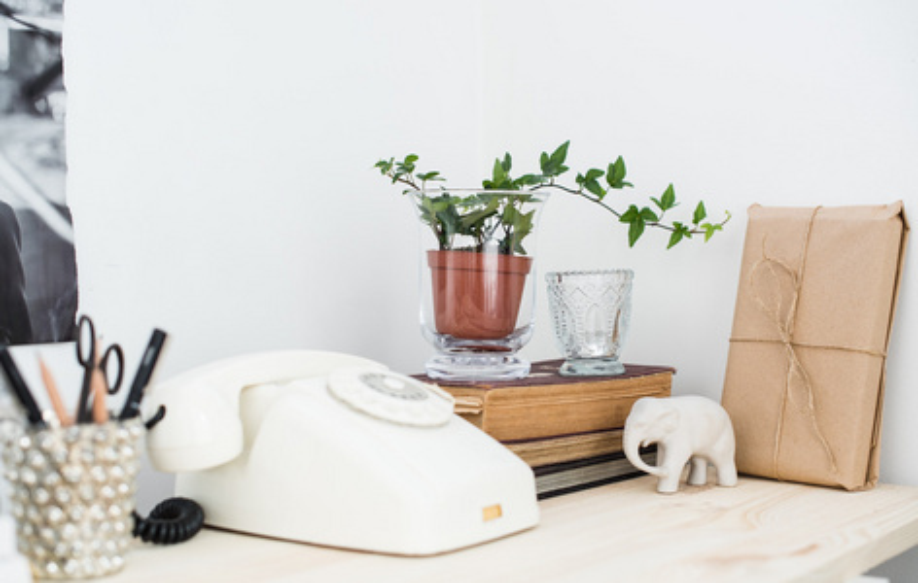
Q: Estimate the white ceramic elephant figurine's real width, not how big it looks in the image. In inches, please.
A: About 3.2 inches
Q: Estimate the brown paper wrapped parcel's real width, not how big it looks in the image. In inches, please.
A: About 4.6 inches
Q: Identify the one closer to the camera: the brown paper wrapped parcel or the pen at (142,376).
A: The pen
